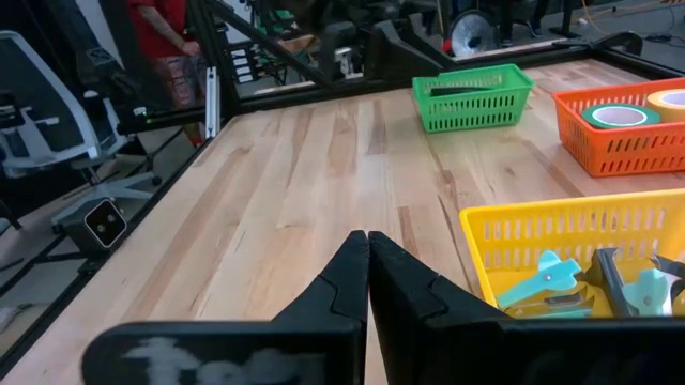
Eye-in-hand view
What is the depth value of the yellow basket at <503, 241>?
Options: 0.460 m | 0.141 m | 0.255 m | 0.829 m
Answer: 0.255 m
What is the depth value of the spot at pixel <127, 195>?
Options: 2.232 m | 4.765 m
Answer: 2.232 m
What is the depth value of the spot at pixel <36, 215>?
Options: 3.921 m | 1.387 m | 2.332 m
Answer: 2.332 m
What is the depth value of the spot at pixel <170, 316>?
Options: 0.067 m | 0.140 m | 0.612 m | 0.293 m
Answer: 0.293 m
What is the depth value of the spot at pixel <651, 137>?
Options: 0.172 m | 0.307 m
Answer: 0.307 m
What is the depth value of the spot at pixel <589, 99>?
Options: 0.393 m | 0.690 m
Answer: 0.393 m
